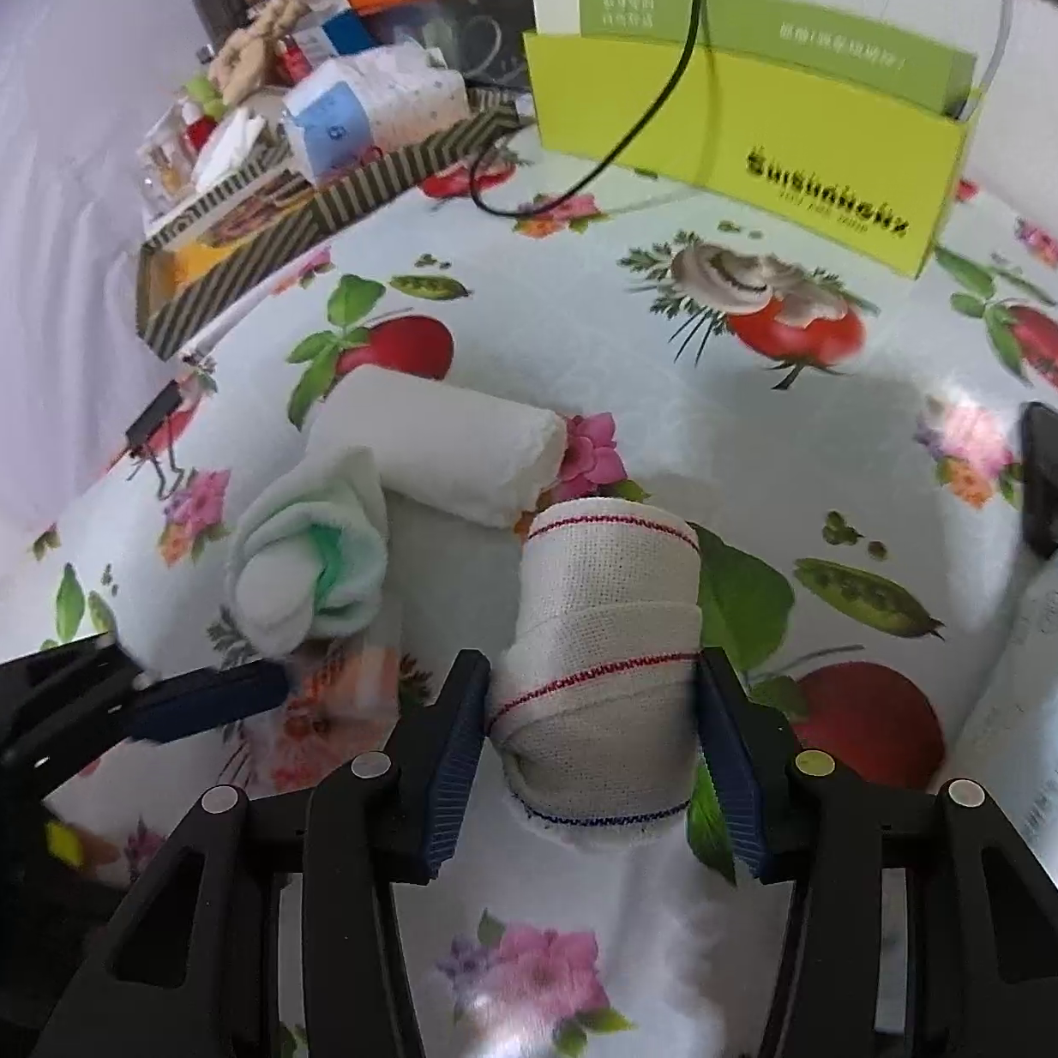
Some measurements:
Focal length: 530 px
Operator: Is the white roll located at (439, 449) located up or down from the striped roll located at (606, 664), as seen in the picture?
Robot: Up.
Operator: Which side of the image would the striped roll located at (606, 664) move toward on its way to the white roll located at (439, 449), the left or the right?
Robot: Left.
Operator: The striped roll located at (606, 664) is the goal; which way does the white roll located at (439, 449) move relative to the camera: farther or closer?
Robot: Closer.
Operator: Does the striped roll located at (606, 664) have a width larger than 9cm? (Y/N)
Robot: N.
